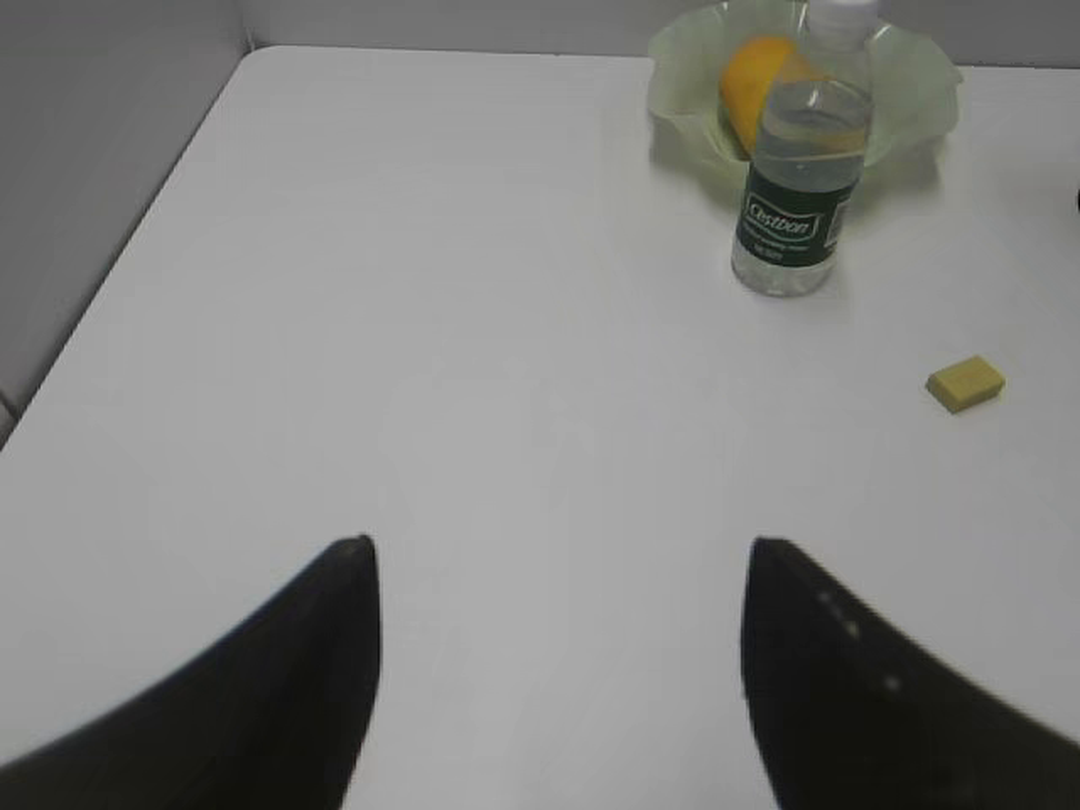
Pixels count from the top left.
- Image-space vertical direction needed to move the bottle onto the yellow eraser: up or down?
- Down.
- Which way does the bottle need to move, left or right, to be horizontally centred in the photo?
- Left.
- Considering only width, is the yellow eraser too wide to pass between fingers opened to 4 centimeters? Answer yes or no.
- No.
